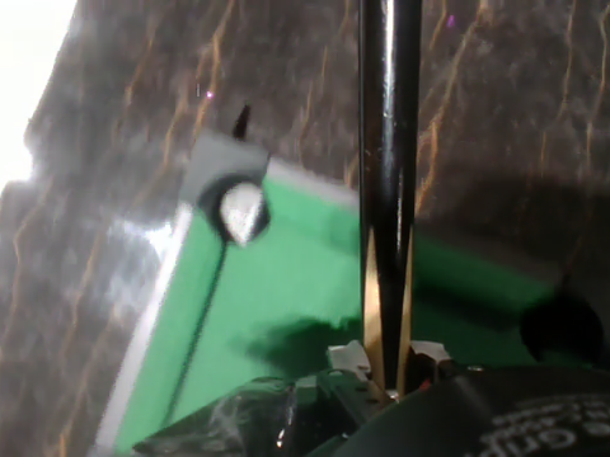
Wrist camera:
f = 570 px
Find the depth of point (473, 206). Answer in metres. Tell me briefly. The estimated depth of point (473, 206) from the camera is 0.364 m.
camera to point (12, 240) distance pls
Answer in metres. Tell me briefly. Along the camera's viewing axis, point (12, 240) is 0.349 m out.
Point (332, 159) — depth (metres)? Tell me briefly. The depth of point (332, 159) is 0.361 m.
Estimate, in the real 3D scene, the distance from point (467, 126) to point (12, 240). Answer in metres. Tell me briefly. Going straight from point (467, 126) to point (12, 240) covers 0.291 m.
